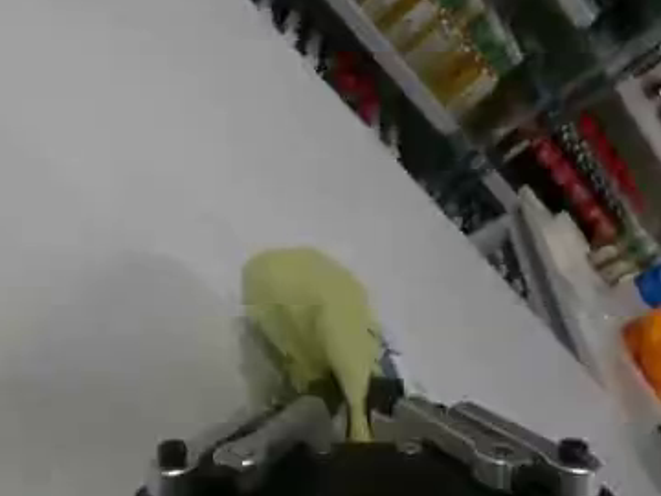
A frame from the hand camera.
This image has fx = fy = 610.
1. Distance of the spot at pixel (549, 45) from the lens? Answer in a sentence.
Looking through the camera, the spot at pixel (549, 45) is about 1336 mm away.
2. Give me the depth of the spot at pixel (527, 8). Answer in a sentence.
Along the camera's viewing axis, the spot at pixel (527, 8) is 1490 mm out.
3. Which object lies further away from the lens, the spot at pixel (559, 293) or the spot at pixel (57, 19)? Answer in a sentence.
As for the spot at pixel (559, 293) and the spot at pixel (57, 19), the farther away is the spot at pixel (559, 293).
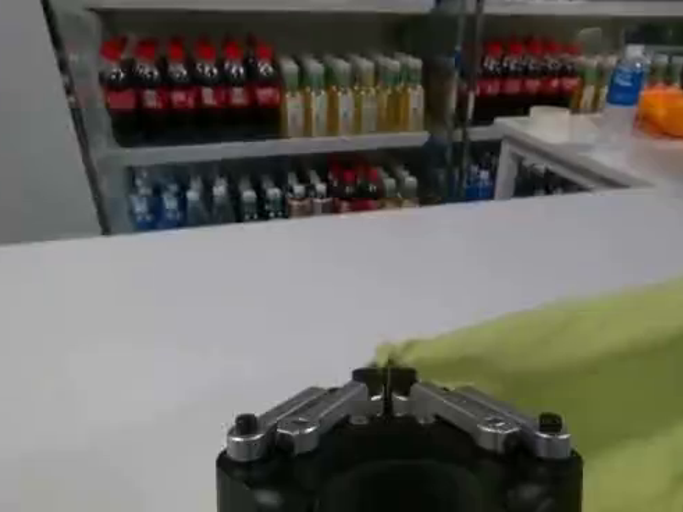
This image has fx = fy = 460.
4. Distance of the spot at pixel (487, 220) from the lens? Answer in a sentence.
Looking through the camera, the spot at pixel (487, 220) is about 632 mm away.
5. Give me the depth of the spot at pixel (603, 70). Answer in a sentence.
Along the camera's viewing axis, the spot at pixel (603, 70) is 1483 mm out.
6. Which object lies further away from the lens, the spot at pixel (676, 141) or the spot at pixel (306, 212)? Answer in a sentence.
As for the spot at pixel (676, 141) and the spot at pixel (306, 212), the farther away is the spot at pixel (306, 212).
